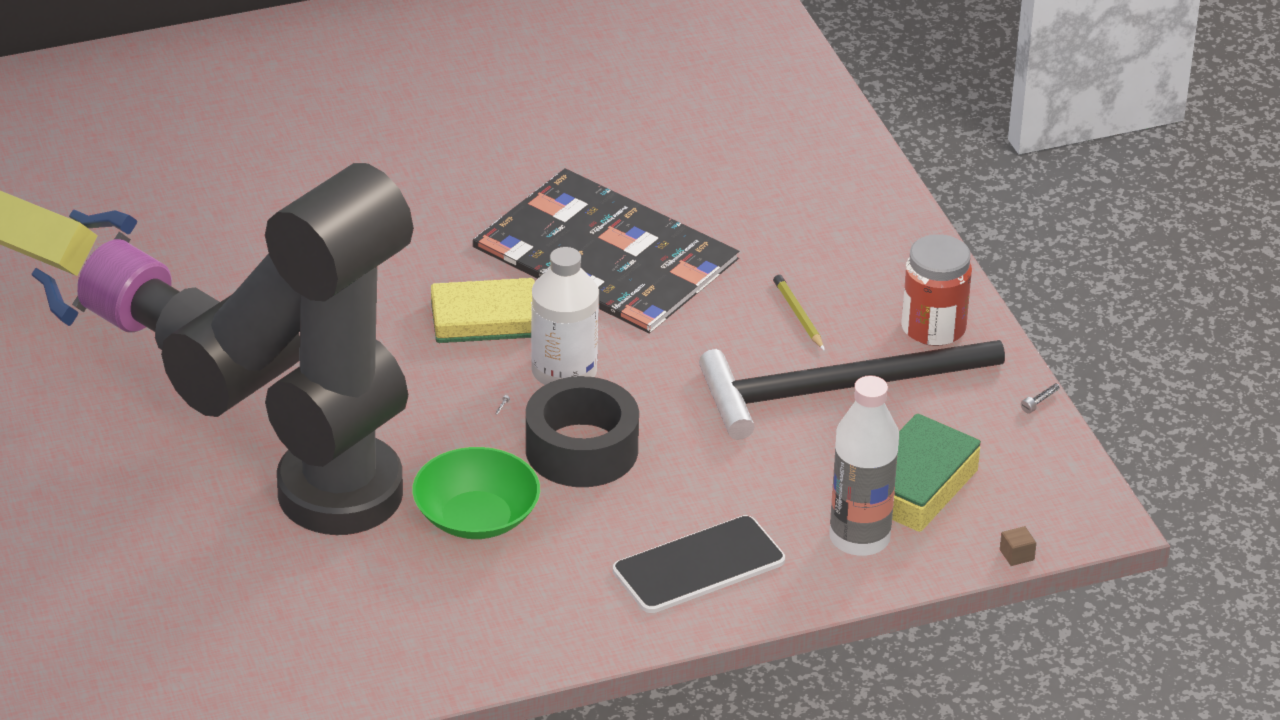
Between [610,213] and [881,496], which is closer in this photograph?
[881,496]

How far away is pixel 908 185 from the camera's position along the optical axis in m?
4.240

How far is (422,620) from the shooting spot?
12.165 ft

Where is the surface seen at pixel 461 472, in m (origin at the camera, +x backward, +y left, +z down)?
(-3.843, 0.173, 0.109)

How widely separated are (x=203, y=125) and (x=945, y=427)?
0.934 meters

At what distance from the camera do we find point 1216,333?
5.336 meters

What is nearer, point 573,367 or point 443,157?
point 573,367

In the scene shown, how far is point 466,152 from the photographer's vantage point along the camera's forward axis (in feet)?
14.005

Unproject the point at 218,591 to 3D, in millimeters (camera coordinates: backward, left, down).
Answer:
(-3732, 396, 218)

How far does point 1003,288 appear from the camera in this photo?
17.719ft

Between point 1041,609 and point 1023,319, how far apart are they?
0.569 metres

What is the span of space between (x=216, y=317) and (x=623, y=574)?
0.461 m

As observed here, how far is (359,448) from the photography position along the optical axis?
12.352 ft

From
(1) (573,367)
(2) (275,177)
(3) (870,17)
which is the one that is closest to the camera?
(1) (573,367)

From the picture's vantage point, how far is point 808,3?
19.402ft

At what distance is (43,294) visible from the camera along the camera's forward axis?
4.067 metres

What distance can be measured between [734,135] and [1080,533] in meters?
0.710
